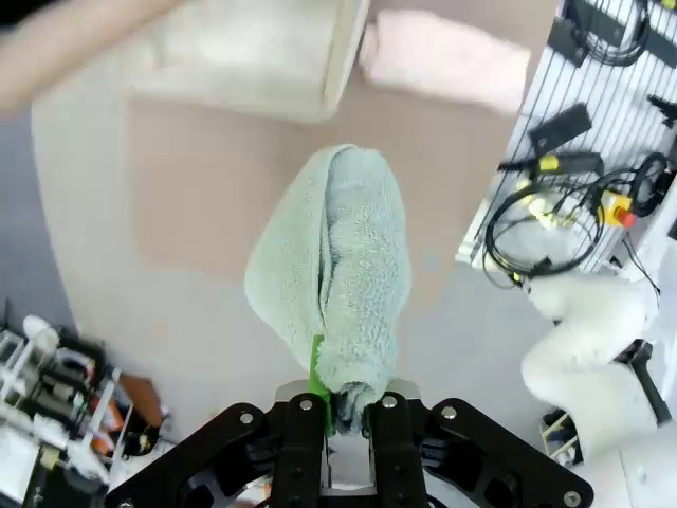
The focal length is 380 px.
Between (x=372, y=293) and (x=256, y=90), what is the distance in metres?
0.371

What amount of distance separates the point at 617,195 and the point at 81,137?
195.0cm

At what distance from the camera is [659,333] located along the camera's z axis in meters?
0.723

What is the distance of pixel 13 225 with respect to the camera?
5.583ft

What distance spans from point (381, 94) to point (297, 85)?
4.66 inches

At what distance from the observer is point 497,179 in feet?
2.394

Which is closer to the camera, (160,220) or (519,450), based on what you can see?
(519,450)

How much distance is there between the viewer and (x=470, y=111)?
0.516 m

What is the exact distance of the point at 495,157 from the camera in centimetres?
55.7

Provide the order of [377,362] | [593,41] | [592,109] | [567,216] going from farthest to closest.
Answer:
[567,216] > [592,109] > [593,41] > [377,362]

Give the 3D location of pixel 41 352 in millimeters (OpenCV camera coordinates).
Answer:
(-2209, 716, 2202)

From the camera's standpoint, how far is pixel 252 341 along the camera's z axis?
6.938 ft

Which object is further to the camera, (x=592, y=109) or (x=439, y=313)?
(x=439, y=313)

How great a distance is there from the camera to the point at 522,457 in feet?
0.271

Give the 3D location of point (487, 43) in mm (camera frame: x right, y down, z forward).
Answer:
(186, -264, 397)

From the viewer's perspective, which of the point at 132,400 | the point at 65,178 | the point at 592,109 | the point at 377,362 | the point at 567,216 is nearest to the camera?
the point at 377,362

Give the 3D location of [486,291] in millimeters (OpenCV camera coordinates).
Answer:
(782, 179, 1896)

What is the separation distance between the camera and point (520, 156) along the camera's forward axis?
2.299ft

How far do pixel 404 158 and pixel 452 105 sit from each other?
4.32 inches

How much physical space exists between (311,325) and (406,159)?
470 millimetres

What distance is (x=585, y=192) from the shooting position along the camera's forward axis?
2.325ft

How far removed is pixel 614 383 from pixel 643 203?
21.24 inches

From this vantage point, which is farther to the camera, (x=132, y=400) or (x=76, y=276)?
(x=132, y=400)
